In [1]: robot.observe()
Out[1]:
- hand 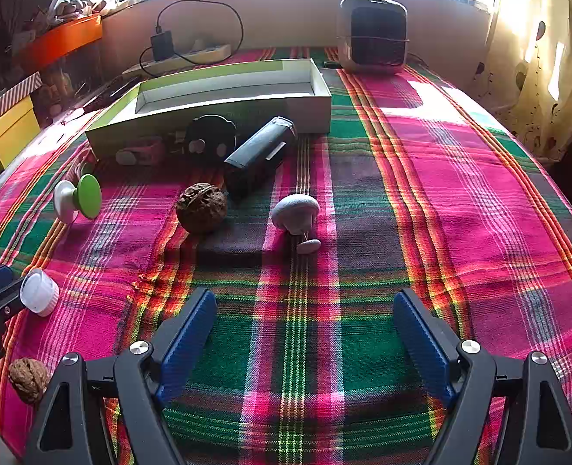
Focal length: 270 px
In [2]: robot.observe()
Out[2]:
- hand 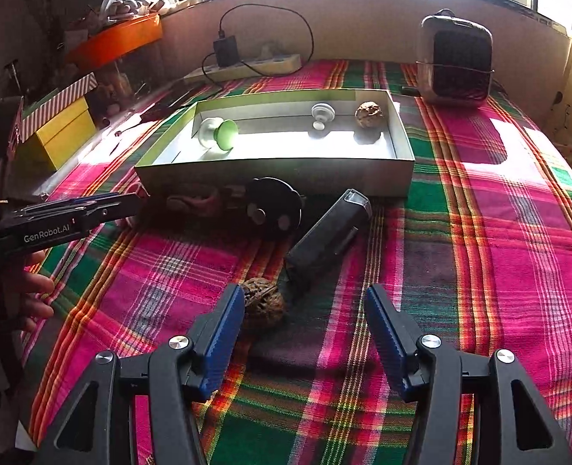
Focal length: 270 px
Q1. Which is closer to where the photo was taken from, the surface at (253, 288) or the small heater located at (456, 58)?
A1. surface at (253, 288)

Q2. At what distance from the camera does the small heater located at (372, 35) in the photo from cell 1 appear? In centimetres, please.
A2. 30.4

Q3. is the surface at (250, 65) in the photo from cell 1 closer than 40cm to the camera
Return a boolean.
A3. True

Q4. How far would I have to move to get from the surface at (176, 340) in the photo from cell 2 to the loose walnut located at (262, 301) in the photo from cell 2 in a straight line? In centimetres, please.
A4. 5.9

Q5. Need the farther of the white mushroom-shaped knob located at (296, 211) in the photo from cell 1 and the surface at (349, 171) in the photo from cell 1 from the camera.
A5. surface at (349, 171) in the photo from cell 1

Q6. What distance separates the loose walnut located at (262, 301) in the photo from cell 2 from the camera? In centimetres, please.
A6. 13.2

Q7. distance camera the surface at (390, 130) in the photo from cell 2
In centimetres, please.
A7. 25.2

